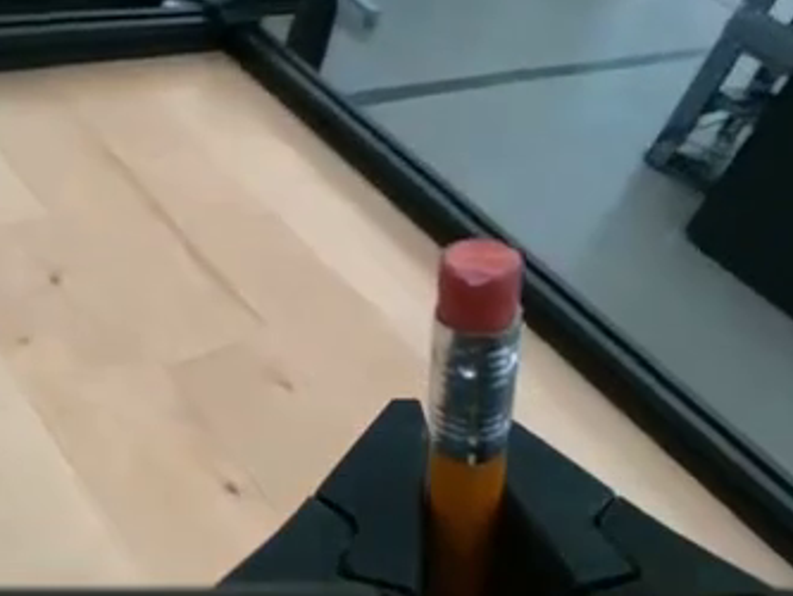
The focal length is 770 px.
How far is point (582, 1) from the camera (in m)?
3.581
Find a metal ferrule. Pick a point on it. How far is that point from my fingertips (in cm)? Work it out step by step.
Where the fingertips would meet: at (431, 430), depth: about 10.9 cm
Metal ferrule: at (475, 358), depth: about 7.3 cm
Forward = object depth - fingertip depth = 7.3 - 10.9 = -3.6 cm
Right of the fingertips: about 0.1 cm
Down from the fingertips: about -1.3 cm
Total distance = sqrt(forward^2 + right^2 + down^2) = sqrt((-3.6)^2 + 0.1^2 + (-1.3)^2) = 3.8 cm
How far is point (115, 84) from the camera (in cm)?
39.9
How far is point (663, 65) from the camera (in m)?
3.240
